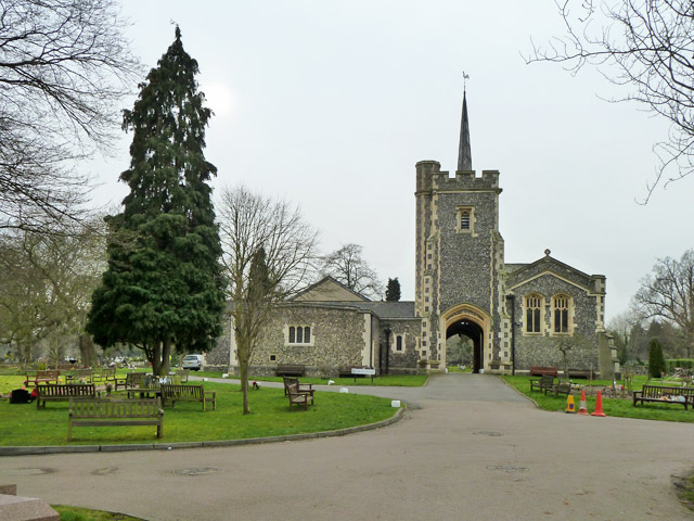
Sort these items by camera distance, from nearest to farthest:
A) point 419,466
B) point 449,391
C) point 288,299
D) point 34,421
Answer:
point 419,466, point 34,421, point 449,391, point 288,299

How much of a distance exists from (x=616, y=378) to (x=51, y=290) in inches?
1412

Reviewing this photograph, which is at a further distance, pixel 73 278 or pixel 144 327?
pixel 73 278

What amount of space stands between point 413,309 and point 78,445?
33.9m

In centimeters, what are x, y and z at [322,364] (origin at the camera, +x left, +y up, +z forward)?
(153, -649, 3891)

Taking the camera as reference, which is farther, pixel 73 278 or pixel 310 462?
pixel 73 278

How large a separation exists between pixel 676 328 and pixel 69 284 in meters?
62.9

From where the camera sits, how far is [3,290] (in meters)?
24.8

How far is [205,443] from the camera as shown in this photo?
12.6 m

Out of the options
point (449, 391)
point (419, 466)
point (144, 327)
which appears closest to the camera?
point (419, 466)

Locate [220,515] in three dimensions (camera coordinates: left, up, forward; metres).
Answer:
(1.43, -2.87, 7.02)

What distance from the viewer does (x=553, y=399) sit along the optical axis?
23719 mm

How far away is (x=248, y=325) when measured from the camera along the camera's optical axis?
19328 mm

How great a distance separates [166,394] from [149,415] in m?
5.93

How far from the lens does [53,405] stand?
1959 centimetres

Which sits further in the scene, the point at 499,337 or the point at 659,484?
the point at 499,337

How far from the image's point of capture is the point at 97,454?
38.4ft

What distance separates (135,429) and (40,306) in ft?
84.3

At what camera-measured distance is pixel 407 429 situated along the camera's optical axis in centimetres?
1551

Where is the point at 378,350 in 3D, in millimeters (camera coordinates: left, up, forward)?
(-2136, -5973, 41469)

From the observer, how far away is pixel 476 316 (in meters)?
41.3

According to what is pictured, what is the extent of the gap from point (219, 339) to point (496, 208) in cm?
2104

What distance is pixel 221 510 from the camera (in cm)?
721
